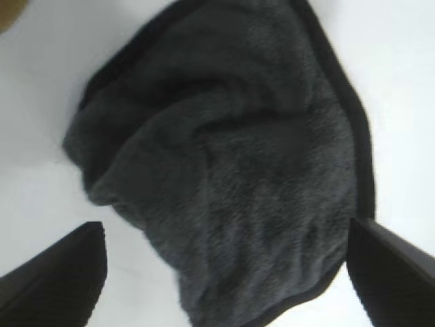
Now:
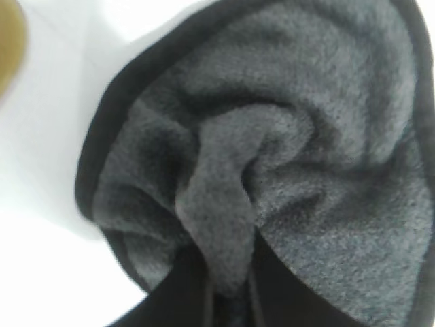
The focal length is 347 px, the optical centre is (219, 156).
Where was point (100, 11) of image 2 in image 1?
out of view
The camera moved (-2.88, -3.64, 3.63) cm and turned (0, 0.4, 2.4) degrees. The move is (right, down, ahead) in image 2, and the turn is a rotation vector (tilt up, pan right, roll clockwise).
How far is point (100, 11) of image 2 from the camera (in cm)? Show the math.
Match in image 1: out of view, so can't triangulate
Depth ≈ 12.8 cm
